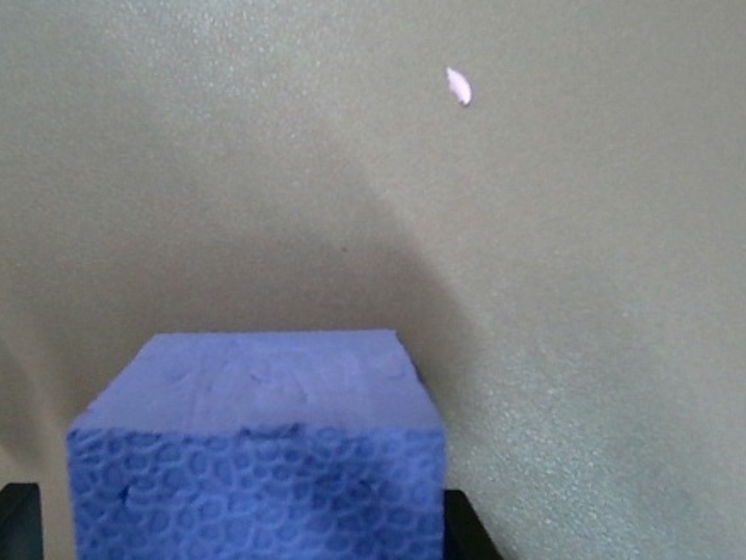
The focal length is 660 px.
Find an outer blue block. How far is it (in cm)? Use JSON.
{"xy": [256, 474], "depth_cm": 10.2}
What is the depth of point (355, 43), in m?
0.15
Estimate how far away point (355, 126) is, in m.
0.15
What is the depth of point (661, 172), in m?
0.15
